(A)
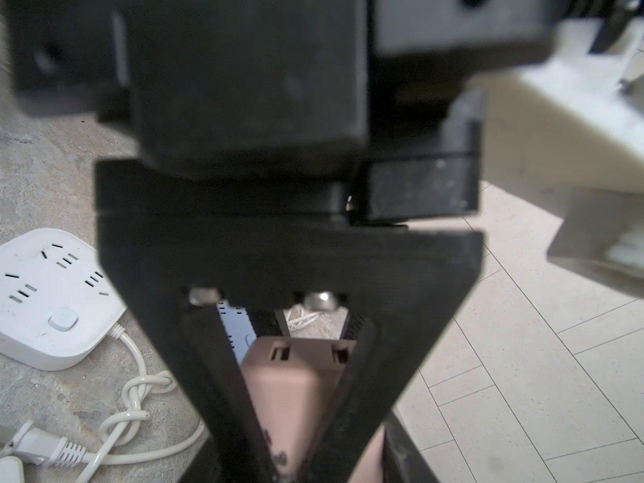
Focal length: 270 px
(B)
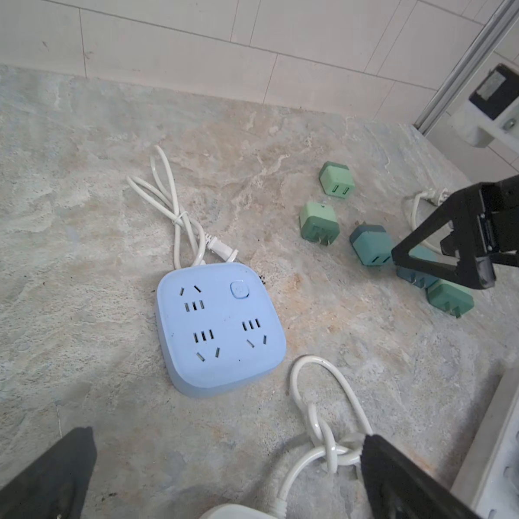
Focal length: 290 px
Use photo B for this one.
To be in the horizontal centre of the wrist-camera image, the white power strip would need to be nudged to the left.
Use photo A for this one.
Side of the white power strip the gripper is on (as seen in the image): right
